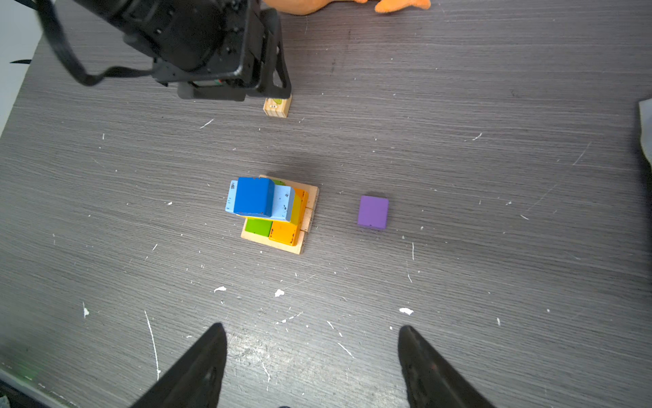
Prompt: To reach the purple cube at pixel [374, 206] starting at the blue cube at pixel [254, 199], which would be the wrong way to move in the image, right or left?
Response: left

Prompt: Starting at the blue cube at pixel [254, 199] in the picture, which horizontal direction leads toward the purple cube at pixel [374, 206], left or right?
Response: right

